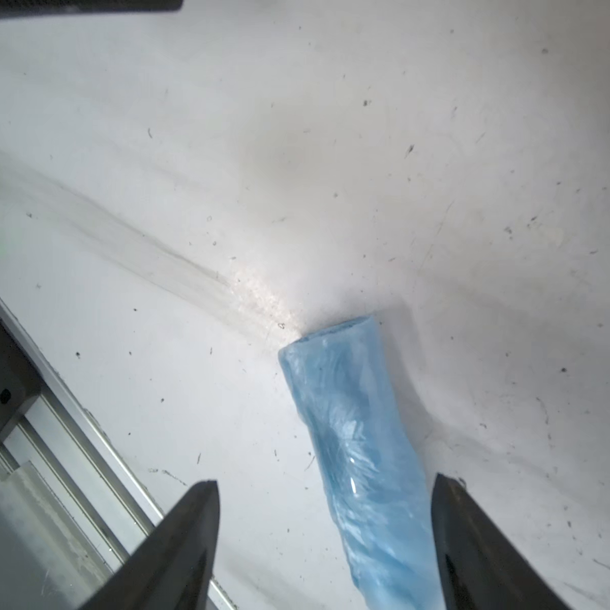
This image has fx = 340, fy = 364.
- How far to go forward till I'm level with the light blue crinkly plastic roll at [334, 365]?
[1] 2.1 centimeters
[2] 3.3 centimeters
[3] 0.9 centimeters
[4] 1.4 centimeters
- [2] 3.3 centimeters
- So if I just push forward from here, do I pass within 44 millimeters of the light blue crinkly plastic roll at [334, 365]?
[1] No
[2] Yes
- [2] Yes
